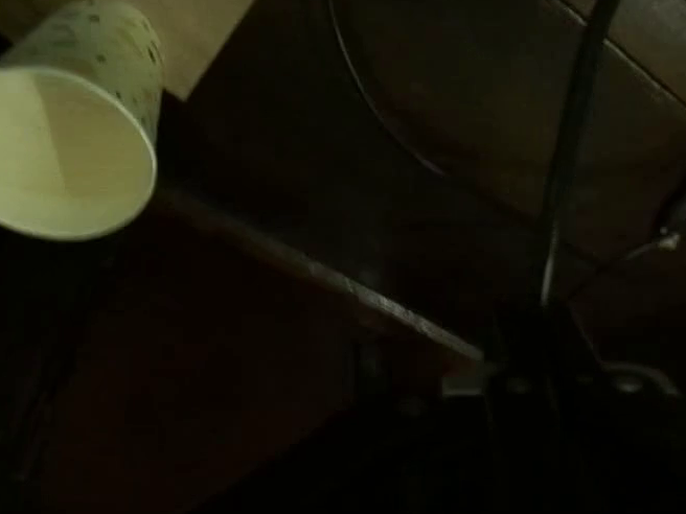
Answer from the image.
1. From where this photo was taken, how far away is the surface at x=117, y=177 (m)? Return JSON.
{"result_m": 0.330}
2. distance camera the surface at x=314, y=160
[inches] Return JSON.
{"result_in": 18.0}
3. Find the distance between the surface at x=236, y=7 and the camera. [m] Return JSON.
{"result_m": 0.395}
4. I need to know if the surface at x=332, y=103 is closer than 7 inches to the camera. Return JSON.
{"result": false}
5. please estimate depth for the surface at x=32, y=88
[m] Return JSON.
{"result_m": 0.314}
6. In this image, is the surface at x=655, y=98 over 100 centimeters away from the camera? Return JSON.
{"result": false}
